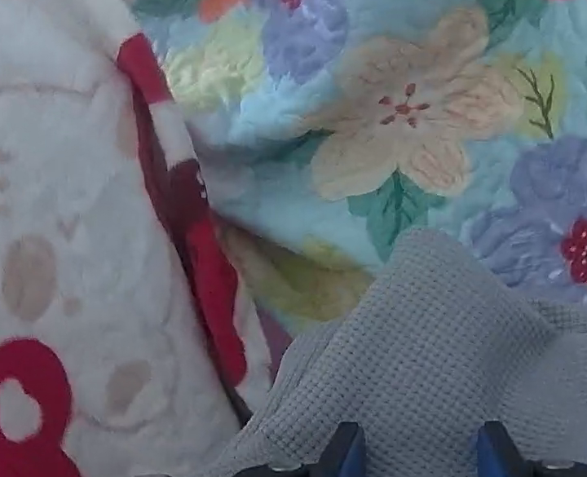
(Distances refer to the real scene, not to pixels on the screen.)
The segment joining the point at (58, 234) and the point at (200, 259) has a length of 9 centimeters.
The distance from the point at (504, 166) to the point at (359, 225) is 9 centimeters.
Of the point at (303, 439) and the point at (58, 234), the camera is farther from the point at (58, 234).
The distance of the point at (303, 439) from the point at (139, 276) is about 25 centimeters.
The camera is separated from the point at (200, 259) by 38 centimeters.
